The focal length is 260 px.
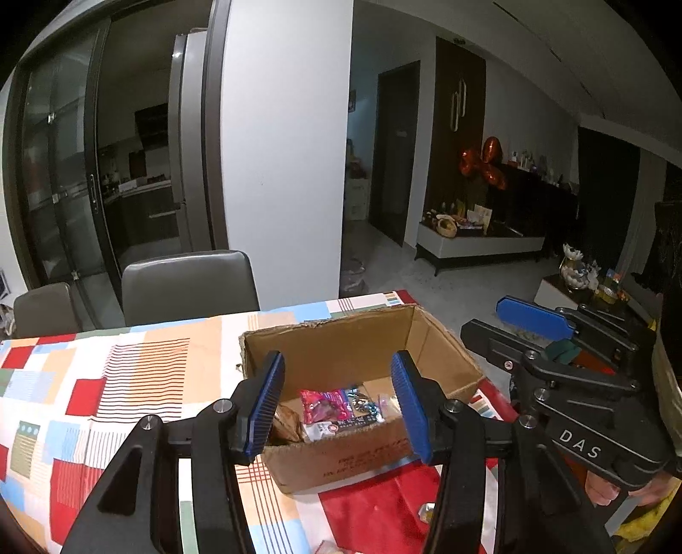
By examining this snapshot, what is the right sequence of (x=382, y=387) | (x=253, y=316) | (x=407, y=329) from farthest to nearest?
(x=253, y=316) > (x=382, y=387) > (x=407, y=329)

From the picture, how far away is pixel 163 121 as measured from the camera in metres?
2.16

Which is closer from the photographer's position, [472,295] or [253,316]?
[253,316]

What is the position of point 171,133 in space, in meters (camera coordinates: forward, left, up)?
(0.999, 0.889, 0.832)

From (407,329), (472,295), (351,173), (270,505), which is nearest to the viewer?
(270,505)

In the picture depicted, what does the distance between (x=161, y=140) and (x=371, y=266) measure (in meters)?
3.06

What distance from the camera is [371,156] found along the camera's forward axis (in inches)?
124.35

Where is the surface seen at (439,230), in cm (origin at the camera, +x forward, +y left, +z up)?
(209.1, -86.9, 50.7)

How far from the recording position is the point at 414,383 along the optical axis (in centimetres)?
9.3

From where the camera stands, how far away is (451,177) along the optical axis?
7.180 feet

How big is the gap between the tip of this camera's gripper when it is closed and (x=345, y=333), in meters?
0.19

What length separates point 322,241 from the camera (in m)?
1.36

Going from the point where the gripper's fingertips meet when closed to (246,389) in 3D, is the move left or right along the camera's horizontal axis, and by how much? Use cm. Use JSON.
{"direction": "left", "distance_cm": 3.4}

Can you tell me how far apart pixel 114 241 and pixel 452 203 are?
150.03 inches

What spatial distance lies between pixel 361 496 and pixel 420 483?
79 millimetres

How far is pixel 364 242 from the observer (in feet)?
9.43

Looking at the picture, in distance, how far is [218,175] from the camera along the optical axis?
39.98 inches

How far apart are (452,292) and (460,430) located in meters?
2.18

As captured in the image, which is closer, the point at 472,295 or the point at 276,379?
the point at 276,379

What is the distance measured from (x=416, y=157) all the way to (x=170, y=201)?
2778mm

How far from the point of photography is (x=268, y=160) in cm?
105.3

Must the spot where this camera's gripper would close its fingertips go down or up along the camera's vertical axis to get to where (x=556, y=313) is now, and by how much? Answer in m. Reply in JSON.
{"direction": "up", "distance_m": 0.020}

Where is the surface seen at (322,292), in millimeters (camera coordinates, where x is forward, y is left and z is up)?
(1535, 90, -15)

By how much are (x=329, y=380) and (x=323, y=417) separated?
5.6cm

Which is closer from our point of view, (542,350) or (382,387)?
(542,350)

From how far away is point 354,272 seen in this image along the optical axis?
1770mm

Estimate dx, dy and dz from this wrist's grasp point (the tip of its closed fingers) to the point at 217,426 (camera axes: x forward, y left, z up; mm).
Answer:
(-64, 37, -7)
